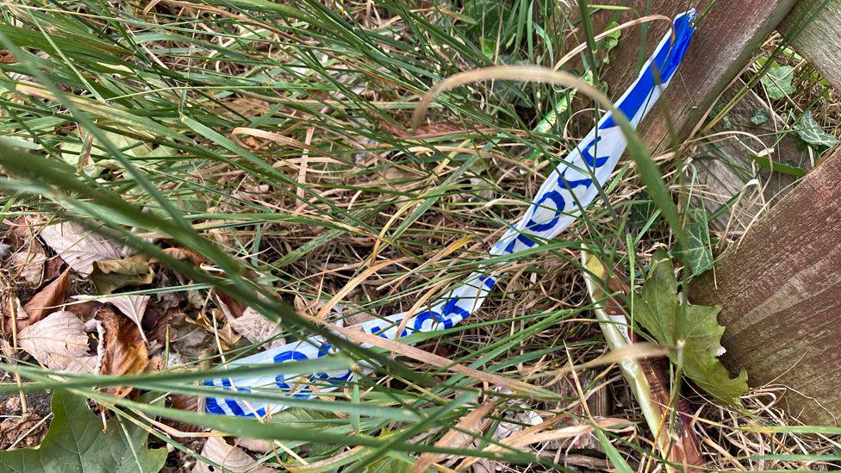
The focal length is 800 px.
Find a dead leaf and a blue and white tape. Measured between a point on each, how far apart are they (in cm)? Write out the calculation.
Dead leaf: pixel (121, 348), depth ≈ 78.2 cm
Blue and white tape: pixel (514, 240), depth ≈ 76.3 cm
Gap in the image plane ≈ 39.7 cm
Depth gap = 78.2 − 76.3 = 1.9 cm
Distance = √(gap in the image plane² + depth gap²) = √(39.7² + 1.9²) = 39.7 cm
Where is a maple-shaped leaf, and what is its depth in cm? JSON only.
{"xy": [686, 331], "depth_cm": 72.0}
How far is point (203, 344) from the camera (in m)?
0.81
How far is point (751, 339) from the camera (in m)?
0.72
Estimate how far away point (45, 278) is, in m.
0.82
